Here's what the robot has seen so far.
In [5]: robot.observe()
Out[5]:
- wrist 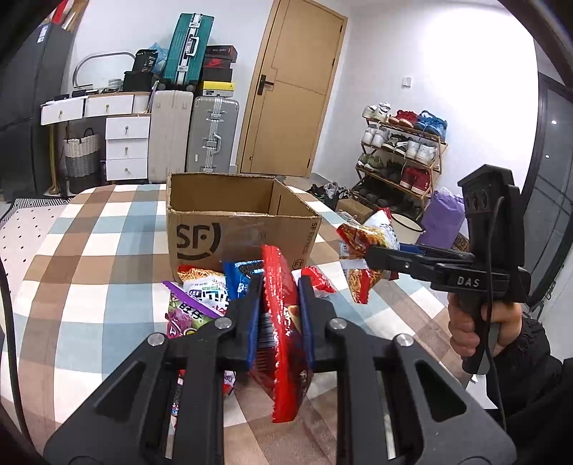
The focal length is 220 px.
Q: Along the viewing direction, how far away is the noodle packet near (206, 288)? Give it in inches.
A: 8.5
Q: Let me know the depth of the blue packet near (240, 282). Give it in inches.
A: 9.2
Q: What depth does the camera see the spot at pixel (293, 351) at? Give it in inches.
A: 3.3
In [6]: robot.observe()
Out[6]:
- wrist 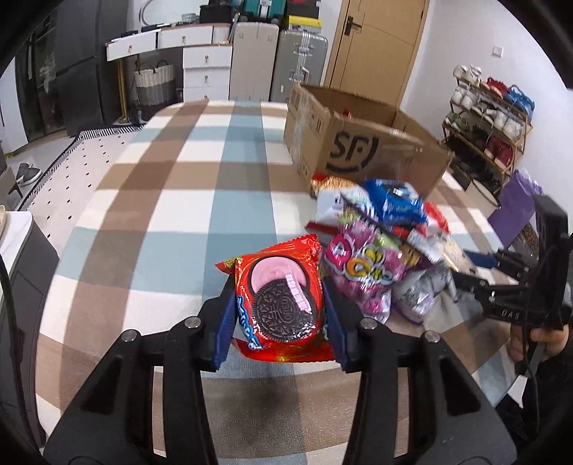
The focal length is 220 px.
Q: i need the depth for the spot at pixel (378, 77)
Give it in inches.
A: 70.5
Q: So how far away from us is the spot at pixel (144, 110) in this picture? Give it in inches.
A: 52.9
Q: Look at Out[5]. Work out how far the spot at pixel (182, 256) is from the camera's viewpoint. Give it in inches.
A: 9.9
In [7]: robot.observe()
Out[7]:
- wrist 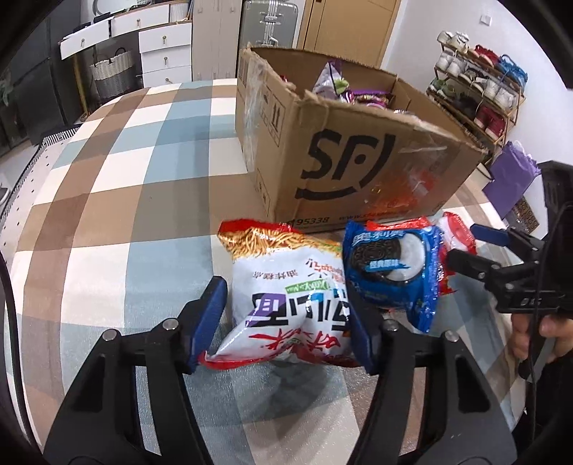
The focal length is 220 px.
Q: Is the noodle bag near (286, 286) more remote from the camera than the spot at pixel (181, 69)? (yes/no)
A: no
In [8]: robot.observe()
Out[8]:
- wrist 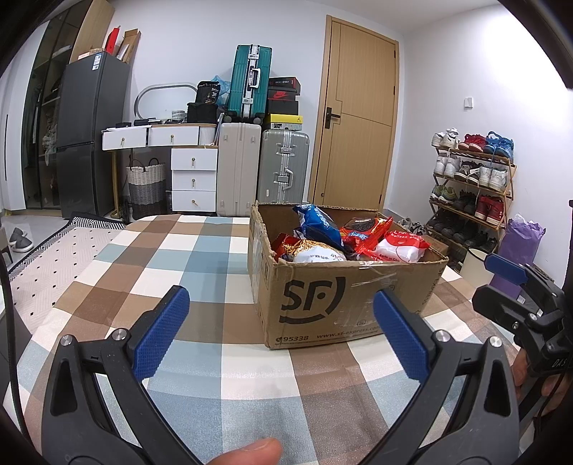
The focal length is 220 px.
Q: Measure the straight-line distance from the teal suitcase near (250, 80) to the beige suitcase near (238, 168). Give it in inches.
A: 26.5
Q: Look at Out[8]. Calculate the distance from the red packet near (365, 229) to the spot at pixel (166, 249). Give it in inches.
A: 12.7
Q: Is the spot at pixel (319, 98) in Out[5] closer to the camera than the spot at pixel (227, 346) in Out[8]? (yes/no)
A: no
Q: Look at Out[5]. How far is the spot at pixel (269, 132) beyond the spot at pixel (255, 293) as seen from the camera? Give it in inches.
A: 84.2
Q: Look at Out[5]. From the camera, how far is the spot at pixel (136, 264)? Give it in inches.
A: 10.9
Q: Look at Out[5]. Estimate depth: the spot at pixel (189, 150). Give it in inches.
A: 58.9
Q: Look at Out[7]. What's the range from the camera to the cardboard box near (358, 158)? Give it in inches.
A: 4.4
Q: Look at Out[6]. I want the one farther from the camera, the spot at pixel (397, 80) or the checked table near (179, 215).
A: spot at pixel (397, 80)
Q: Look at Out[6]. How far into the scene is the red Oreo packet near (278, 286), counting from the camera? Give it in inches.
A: 4.0
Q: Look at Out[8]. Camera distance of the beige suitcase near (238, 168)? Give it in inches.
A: 60.8
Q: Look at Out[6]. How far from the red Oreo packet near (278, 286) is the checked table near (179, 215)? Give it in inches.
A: 6.3
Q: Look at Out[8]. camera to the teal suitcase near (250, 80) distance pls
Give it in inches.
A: 53.2
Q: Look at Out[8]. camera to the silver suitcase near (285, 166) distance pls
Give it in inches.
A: 61.9
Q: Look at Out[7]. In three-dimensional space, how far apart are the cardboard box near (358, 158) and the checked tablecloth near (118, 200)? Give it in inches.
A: 7.8
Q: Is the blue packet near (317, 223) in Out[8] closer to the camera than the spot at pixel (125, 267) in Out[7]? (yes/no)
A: no
